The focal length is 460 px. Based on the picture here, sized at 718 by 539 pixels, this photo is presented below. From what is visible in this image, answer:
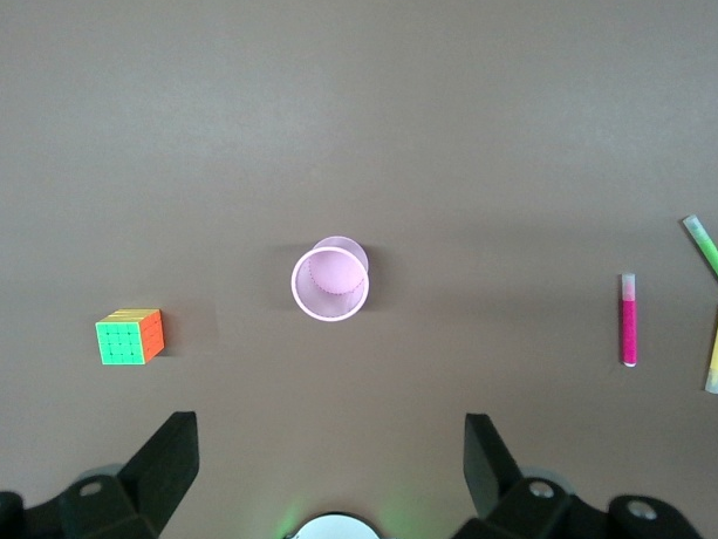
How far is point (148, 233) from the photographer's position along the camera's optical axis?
62.5cm

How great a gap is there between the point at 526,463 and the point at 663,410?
208 millimetres

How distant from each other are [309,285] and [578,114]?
0.401m

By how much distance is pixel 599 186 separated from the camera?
1.908 ft

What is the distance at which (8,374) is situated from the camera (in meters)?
0.684

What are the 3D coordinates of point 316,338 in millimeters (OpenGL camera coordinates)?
(-60, -98, -647)

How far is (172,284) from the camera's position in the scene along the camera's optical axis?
640mm

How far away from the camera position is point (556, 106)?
563mm

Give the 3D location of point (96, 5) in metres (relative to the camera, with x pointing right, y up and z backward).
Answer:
(-0.328, 0.330, -0.563)

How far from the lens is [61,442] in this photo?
0.706 meters

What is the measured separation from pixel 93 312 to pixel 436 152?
53.5 cm

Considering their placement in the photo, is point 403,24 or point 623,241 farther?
point 623,241

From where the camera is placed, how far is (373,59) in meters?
0.562

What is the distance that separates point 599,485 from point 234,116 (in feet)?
2.443

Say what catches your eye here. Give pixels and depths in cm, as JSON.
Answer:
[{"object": "pink cup", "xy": [329, 285], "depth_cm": 61.8}, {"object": "pink marker", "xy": [626, 326], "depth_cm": 61.3}]

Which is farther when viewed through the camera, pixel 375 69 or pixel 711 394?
pixel 711 394

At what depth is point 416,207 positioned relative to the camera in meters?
0.599

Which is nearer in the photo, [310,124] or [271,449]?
[310,124]
